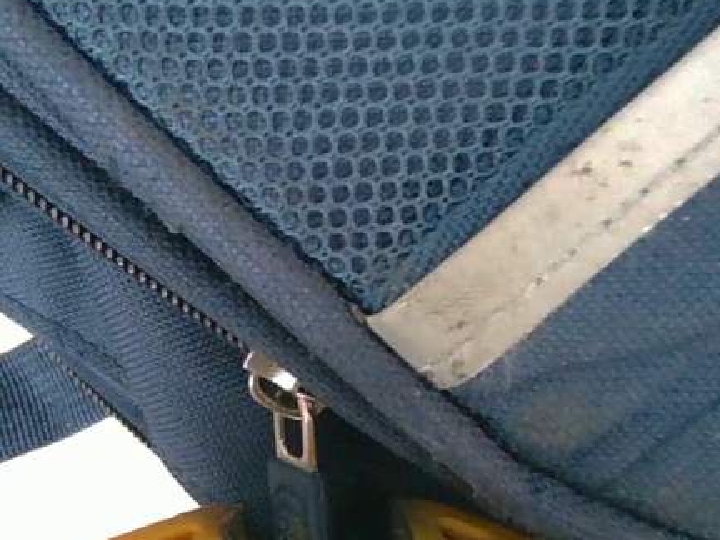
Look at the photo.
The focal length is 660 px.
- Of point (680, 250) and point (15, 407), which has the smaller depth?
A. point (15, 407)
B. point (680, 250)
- B
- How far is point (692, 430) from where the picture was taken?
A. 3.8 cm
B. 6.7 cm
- B
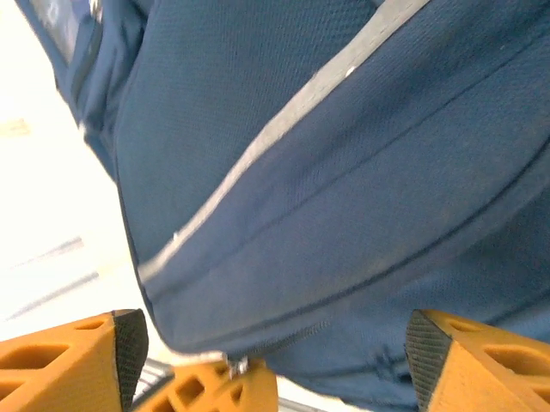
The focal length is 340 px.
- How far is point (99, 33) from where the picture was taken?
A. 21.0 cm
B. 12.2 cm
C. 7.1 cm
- A
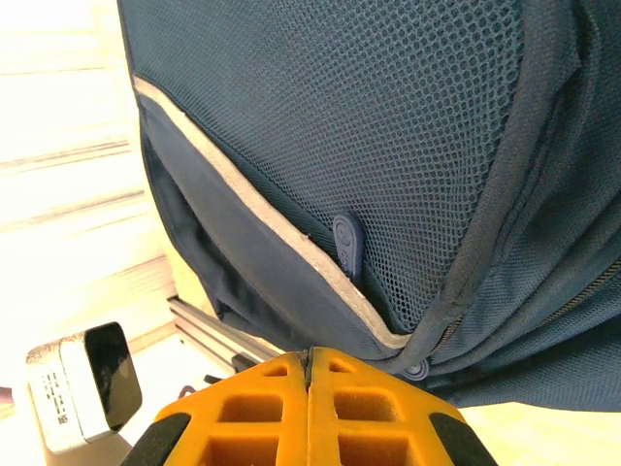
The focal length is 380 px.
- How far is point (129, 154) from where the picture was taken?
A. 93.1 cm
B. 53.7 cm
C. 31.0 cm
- B
